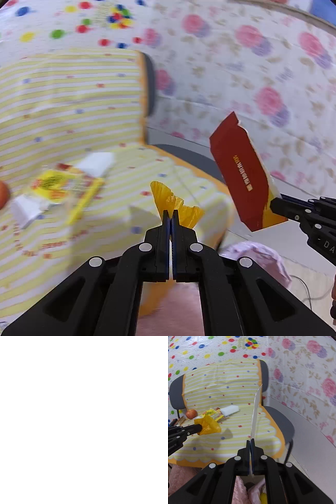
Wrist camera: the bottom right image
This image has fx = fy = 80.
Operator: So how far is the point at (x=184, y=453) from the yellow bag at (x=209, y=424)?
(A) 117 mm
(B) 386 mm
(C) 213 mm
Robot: (C) 213 mm
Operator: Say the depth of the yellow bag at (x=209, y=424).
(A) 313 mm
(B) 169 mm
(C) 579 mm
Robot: (B) 169 mm
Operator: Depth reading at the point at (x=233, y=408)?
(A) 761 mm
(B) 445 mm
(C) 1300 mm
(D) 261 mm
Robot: (B) 445 mm
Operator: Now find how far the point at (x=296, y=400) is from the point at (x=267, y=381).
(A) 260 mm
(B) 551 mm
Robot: (A) 260 mm
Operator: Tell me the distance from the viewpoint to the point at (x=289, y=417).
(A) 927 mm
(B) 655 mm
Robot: (B) 655 mm
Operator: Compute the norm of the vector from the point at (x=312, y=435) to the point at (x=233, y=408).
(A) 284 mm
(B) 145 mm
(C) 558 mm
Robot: (C) 558 mm
